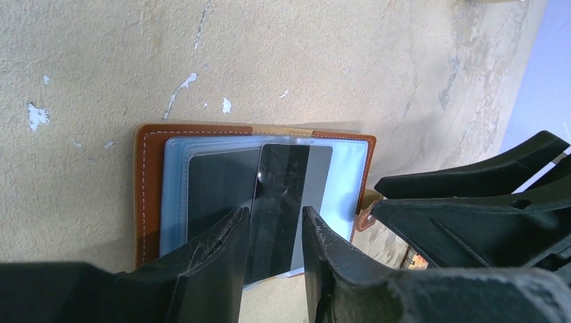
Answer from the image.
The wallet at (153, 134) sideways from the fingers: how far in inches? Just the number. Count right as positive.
-1.8
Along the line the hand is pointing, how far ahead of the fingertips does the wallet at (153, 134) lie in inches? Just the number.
0.2
